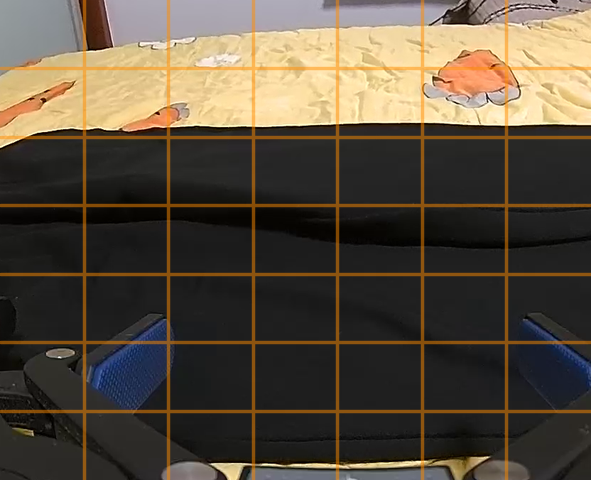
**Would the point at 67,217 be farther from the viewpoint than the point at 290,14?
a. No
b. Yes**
a

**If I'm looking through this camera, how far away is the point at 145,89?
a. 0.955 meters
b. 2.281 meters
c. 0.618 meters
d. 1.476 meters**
c

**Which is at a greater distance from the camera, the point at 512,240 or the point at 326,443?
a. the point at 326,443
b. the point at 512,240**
b

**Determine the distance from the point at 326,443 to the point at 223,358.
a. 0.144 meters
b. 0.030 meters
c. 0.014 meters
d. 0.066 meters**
d

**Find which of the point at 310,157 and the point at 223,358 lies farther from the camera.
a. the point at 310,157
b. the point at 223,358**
a

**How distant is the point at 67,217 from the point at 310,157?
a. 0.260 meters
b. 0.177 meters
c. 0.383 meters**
b

